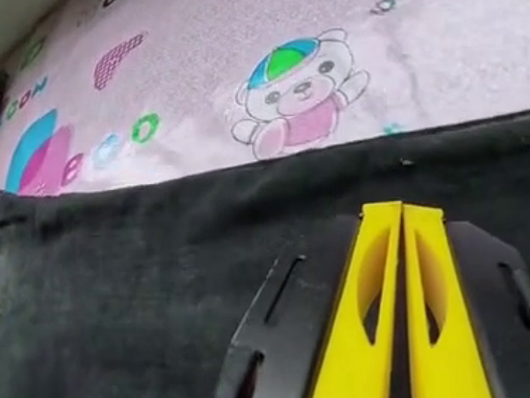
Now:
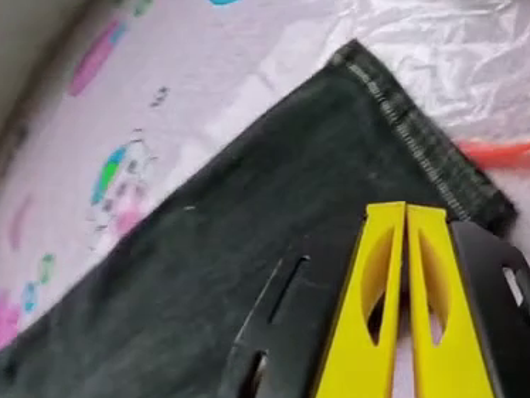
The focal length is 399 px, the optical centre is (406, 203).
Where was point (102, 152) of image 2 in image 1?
[275, 33]
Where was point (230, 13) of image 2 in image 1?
out of view
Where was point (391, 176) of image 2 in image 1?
out of view
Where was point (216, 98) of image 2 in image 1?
[472, 46]
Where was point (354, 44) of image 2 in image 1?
out of view
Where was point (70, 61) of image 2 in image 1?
out of view
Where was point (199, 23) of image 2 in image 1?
out of view
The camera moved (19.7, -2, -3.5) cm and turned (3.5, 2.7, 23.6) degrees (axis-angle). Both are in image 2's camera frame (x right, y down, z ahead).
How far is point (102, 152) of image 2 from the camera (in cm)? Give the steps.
In image 1: (275, 33)
Lens distortion: too large to triangulate
Depth by eye ~ 47.4 cm
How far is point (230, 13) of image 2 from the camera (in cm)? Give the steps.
In image 1: out of view, so can't triangulate
Depth by eye ~ 46.4 cm
